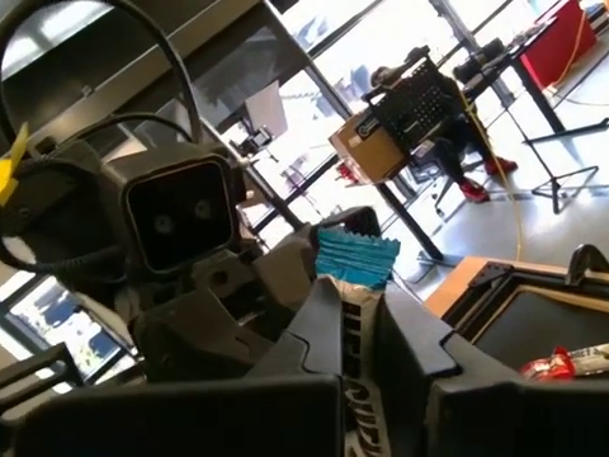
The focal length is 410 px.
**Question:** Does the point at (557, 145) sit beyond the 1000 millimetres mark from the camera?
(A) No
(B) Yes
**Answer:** B

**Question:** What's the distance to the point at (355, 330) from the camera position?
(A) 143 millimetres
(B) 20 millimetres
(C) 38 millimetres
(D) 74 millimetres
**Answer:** D

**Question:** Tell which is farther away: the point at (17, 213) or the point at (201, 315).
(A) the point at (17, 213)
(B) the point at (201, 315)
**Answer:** A

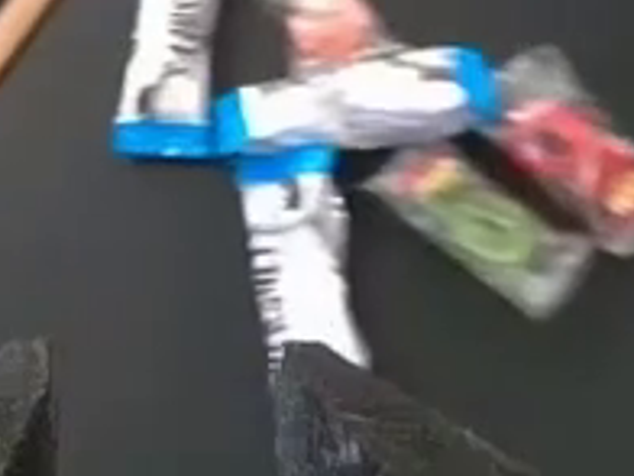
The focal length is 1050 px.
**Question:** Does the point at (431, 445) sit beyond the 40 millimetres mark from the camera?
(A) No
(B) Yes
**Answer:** B

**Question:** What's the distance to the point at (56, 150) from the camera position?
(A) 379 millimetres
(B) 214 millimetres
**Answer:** A

